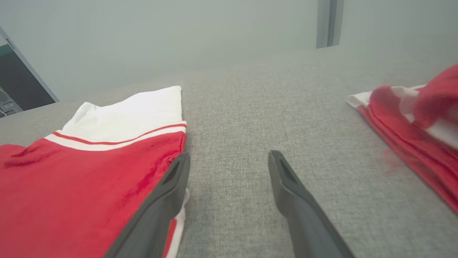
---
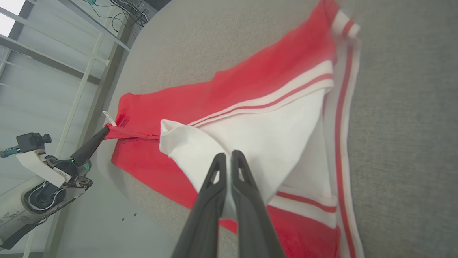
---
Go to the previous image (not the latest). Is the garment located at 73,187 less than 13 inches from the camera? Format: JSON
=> {"answer": true}
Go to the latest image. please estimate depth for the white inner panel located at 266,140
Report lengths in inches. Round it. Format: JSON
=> {"answer_in": 5}
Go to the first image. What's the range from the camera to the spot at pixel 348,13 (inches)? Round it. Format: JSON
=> {"answer_in": 18}
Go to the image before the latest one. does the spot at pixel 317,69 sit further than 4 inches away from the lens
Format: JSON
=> {"answer": true}
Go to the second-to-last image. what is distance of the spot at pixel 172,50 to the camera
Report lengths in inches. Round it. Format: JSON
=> {"answer_in": 22}
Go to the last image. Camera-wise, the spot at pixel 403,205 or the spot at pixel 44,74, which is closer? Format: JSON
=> {"answer": "spot at pixel 403,205"}
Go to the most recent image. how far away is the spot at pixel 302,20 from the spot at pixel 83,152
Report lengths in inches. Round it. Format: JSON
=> {"answer_in": 17}
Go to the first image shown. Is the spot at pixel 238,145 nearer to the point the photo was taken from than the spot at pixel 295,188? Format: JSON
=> {"answer": false}
